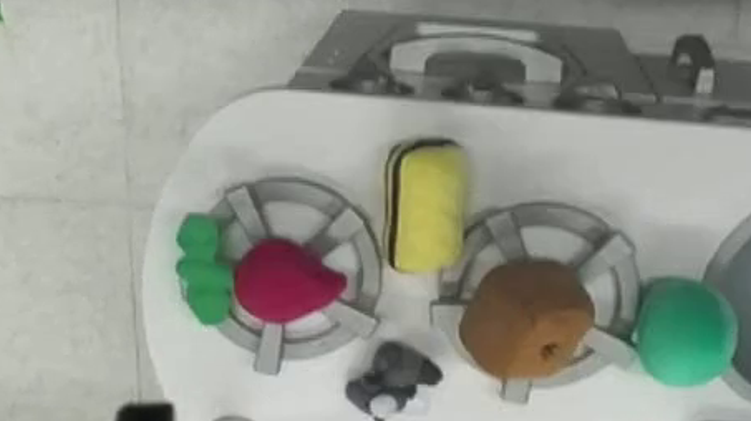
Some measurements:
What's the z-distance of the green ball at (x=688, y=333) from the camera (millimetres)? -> 775 mm
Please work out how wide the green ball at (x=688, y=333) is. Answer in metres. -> 0.064 m
